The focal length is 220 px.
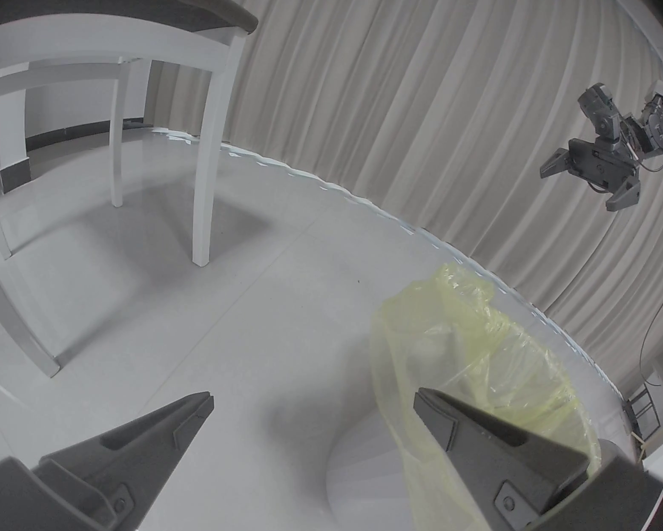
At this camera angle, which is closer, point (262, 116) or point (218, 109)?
point (218, 109)

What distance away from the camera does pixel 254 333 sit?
1.129 feet

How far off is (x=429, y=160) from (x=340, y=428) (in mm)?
1300

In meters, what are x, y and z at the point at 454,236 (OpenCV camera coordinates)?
(0.748, -0.184, 1.260)

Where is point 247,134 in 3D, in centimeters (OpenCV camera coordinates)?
(-51.6, -84.8, 124.5)

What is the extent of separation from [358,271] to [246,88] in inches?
52.37

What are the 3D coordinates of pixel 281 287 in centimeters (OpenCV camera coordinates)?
(-10.5, 4.6, 46.1)

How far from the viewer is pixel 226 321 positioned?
1.103 feet

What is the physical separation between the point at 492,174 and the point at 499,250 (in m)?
0.440

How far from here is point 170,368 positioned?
23.5 centimetres

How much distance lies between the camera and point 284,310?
41.2cm

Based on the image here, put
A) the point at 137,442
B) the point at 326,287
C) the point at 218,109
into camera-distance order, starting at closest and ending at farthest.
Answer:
the point at 137,442
the point at 218,109
the point at 326,287

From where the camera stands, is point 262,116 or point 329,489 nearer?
point 329,489

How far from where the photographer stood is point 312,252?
625 millimetres

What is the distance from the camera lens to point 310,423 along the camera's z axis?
261 mm

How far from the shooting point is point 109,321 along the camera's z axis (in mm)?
233

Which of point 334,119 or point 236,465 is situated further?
point 334,119

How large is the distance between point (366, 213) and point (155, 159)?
3.567 feet

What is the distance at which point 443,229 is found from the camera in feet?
4.129

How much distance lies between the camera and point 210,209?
0.363m

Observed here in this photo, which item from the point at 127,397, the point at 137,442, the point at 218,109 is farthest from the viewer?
the point at 218,109

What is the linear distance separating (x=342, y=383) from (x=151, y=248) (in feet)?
1.559

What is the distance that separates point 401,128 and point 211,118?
1.132 metres
